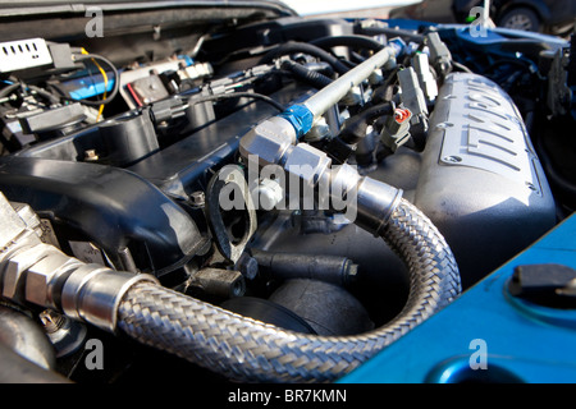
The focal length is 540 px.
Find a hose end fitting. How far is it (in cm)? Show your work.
Location: (298, 118)
Edges: (289, 106), (307, 131)
Size in the image = sqrt((307 - 289)**2 + (131 - 106)**2) = 31 px
True size ~ 2.4 cm
Depth = focal length * true size / size in the image = 540 * 2.4 / 31 = 41.8 cm
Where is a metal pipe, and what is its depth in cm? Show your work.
Location: (347, 82)
Edges: (310, 110), (397, 47)
Size in the image = sqrt((397 - 310)**2 + (110 - 47)**2) = 107 px
True size ~ 10.4 cm
Depth = focal length * true size / size in the image = 540 * 10.4 / 107 = 52.5 cm
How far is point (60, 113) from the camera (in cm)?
57.6
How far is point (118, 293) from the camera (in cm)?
32.4
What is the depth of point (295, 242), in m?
0.521
